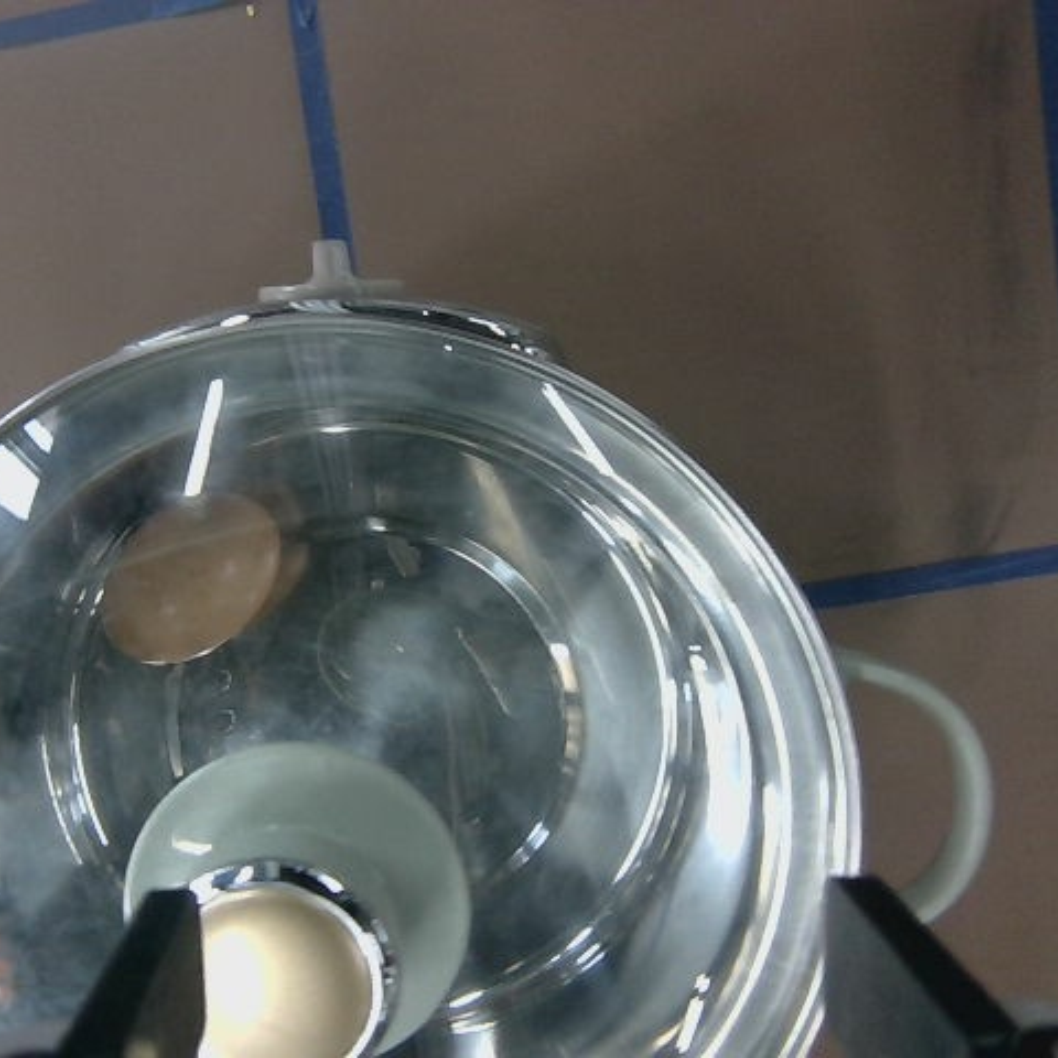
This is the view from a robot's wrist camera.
**Question:** Would the centre of the photo get closer to the lid if the lid were nudged slightly rightward?
**Answer:** yes

**Question:** Would the lid mostly fit inside a crop of the image's right half?
**Answer:** no

**Question:** For someone behind the camera facing the same way, is the tan egg near <190, 578> on their left-hand side?
**Answer:** yes

